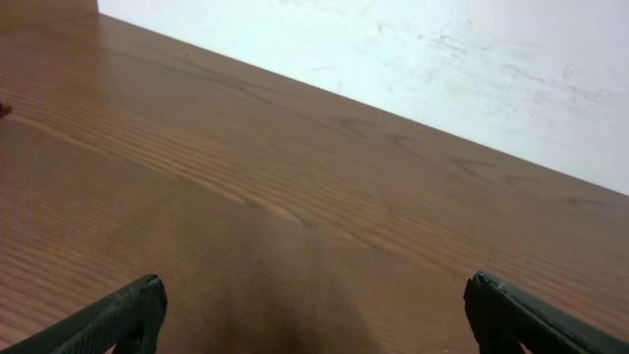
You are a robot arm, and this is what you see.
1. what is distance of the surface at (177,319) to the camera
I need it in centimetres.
About 22.6 cm from the camera.
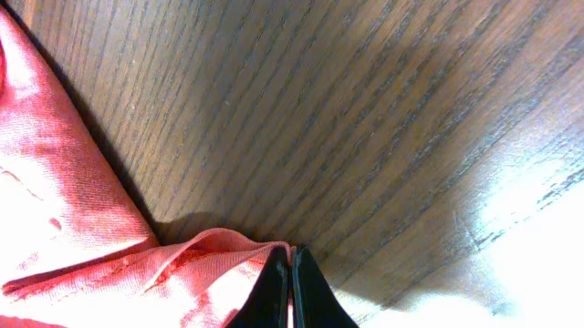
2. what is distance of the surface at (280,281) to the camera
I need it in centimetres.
About 7.0 cm from the camera.
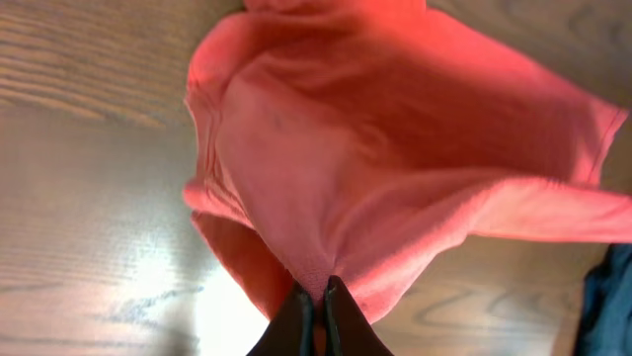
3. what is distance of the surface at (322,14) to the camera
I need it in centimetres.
About 35.8 cm from the camera.
